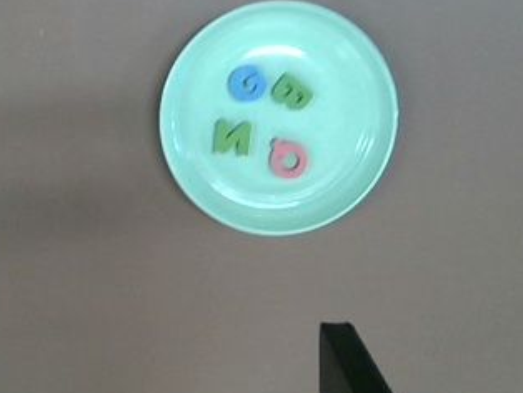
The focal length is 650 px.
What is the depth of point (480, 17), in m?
0.548
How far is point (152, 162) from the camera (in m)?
0.571
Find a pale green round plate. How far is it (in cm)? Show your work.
Position in the image: (277, 99)
Endpoints: (194, 202), (362, 34)
Size in pixels = √((362 − 194)² + (202 − 34)²) = 238 px
True size ≈ 19.9 cm
Distance = focal length × true size / size in pixels = 650 × 19.9 / 238 = 54.3 cm
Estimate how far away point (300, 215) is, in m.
0.559
